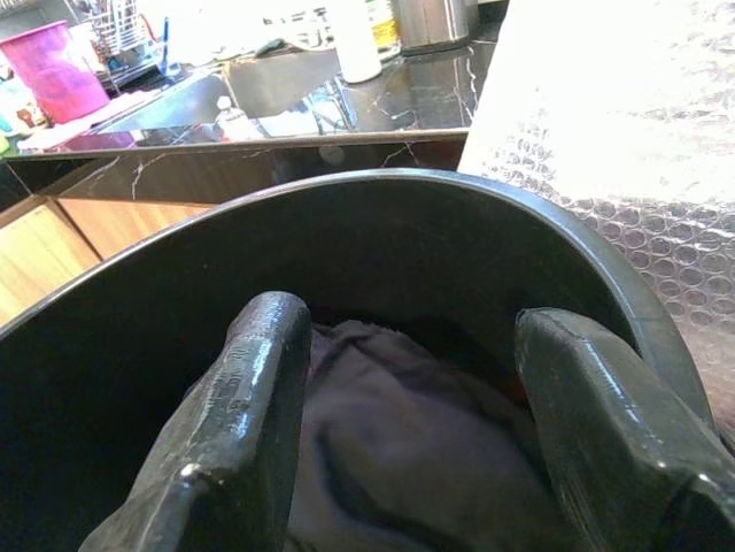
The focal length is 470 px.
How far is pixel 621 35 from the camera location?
0.181 meters

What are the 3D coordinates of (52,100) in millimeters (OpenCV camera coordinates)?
(-765, -419, 1113)

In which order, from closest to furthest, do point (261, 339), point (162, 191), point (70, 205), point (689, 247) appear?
point (261, 339)
point (689, 247)
point (162, 191)
point (70, 205)

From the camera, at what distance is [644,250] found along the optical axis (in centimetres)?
18.5

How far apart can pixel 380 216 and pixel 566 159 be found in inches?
3.65

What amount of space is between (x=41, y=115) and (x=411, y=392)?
133.3 cm

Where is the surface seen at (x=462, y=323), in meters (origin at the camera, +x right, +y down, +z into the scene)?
(0.048, 0.026, 0.255)

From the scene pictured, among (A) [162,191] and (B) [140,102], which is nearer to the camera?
(A) [162,191]

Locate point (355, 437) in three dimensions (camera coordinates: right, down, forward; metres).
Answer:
(-0.008, 0.072, 0.210)

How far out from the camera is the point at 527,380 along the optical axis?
0.340ft

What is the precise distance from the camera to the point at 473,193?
0.196 meters

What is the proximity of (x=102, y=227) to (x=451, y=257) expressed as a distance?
40.60 inches

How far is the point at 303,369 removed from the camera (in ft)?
0.300

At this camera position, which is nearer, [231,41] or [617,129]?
[617,129]

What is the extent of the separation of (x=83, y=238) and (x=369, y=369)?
3.796 feet

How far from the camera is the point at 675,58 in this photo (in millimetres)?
171

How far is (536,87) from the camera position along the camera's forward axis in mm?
213

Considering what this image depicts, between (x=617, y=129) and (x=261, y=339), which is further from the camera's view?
(x=617, y=129)

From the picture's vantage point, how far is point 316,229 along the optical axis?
0.267 m

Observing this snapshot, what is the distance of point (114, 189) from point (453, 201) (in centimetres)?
89.8

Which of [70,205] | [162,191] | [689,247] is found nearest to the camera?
[689,247]

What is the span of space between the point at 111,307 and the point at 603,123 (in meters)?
0.266

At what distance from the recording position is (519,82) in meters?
0.218
